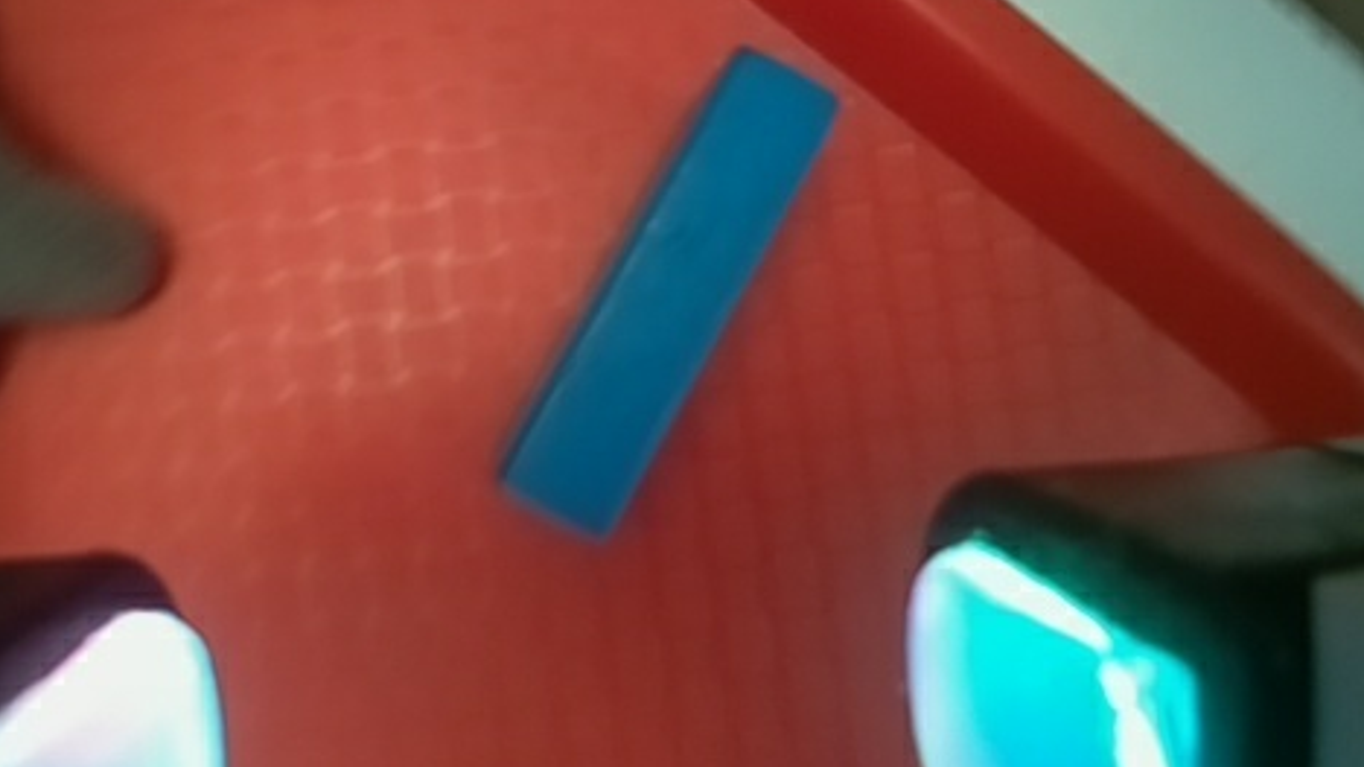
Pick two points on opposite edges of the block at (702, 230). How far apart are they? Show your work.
Physical size: about 7.4 cm
Opposite edges: (548, 514), (791, 69)
Size in the image = sqrt((791 - 548)^2 + (514 - 69)^2) = 507 px
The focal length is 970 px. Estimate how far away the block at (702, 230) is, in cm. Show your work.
Distance = focal length * physical size / size in the image = 970 * 7.4 / 507 = 14.2 cm
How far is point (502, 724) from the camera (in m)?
0.140
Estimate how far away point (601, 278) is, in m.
0.144
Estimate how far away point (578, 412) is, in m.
0.136
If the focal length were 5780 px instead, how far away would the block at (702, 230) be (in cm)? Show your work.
Distance = focal length * physical size / size in the image = 5780 * 7.4 / 507 = 84.4 cm
